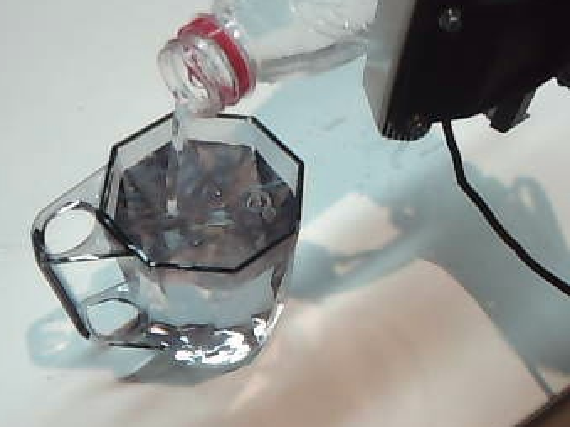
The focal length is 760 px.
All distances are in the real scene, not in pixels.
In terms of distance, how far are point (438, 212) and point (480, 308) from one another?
0.206ft

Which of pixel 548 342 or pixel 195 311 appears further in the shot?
pixel 548 342

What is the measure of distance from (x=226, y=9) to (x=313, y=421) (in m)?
0.188

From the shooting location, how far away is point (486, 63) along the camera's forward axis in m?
0.271

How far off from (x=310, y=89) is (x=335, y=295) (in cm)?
14.5

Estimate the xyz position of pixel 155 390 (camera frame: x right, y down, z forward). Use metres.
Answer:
(-0.062, 0.084, 0.357)

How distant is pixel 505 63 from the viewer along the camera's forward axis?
279 mm

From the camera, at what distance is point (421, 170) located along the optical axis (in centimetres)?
44.5

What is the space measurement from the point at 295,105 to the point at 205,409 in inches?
7.93

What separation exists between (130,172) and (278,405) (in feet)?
0.430

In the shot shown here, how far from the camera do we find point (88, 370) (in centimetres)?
36.2

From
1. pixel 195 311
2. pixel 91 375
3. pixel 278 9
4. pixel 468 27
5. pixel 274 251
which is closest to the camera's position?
pixel 468 27

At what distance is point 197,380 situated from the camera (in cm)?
36.1

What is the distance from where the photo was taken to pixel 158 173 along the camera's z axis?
1.045 feet

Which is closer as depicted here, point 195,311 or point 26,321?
point 195,311

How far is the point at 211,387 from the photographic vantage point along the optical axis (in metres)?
0.359

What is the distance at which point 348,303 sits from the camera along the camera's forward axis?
39.1 centimetres

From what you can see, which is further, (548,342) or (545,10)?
(548,342)

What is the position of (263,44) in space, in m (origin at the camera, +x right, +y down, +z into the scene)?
(-0.008, -0.060, 0.282)

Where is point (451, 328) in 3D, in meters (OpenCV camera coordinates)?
(0.085, 0.059, 0.386)

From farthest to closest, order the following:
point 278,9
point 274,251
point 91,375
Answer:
point 91,375, point 274,251, point 278,9

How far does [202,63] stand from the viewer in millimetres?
276

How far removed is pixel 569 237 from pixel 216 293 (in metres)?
0.219
